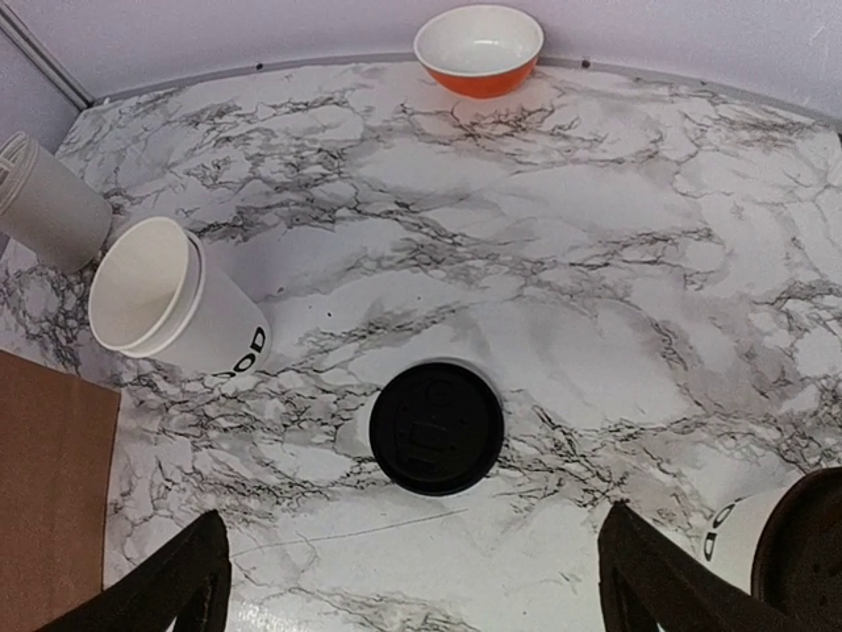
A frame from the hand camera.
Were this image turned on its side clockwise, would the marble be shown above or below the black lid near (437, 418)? below
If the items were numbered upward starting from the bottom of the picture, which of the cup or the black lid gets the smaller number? the black lid
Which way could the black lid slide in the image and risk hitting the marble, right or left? right
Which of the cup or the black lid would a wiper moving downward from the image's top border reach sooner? the cup
